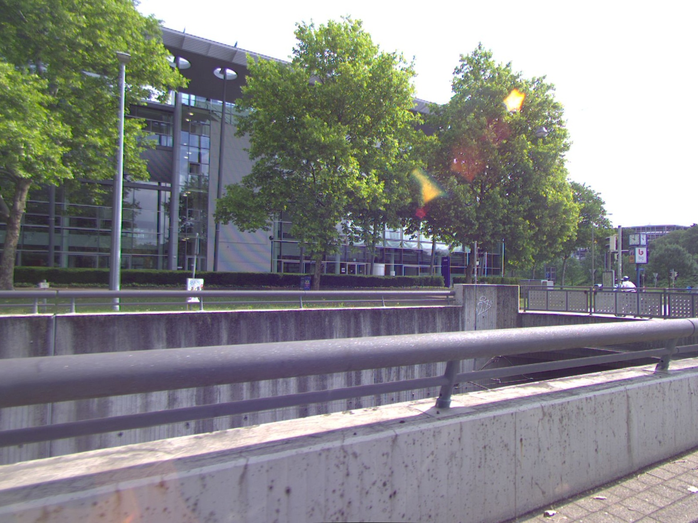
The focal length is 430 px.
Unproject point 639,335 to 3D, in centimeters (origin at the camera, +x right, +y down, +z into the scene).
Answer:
(814, 198, 1164)

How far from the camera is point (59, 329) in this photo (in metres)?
7.90

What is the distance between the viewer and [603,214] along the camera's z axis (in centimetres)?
5935

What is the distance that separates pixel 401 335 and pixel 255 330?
3.93 meters

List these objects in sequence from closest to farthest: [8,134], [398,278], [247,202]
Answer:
[8,134]
[247,202]
[398,278]

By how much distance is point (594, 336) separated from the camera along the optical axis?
1151 centimetres

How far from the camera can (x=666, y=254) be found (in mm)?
72374

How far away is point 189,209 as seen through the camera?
4082 cm

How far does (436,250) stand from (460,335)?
36906 millimetres

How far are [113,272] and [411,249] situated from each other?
1654 inches

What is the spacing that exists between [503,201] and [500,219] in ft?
4.44

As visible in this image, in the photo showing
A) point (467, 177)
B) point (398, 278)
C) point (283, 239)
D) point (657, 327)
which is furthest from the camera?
point (283, 239)

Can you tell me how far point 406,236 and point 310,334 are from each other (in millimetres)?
44950

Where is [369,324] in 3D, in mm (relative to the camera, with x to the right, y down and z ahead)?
(535, 1557, 10933)

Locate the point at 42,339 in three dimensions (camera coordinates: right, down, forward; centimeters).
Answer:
(-535, 132, 778)

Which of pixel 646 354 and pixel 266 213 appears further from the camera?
pixel 266 213

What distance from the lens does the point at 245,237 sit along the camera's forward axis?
4295 centimetres

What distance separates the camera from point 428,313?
464 inches

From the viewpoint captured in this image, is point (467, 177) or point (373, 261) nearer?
point (467, 177)

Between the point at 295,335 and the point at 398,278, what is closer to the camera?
the point at 295,335

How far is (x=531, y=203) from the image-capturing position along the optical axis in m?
27.6

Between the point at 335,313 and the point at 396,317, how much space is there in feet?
5.92

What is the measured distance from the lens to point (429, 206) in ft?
93.7
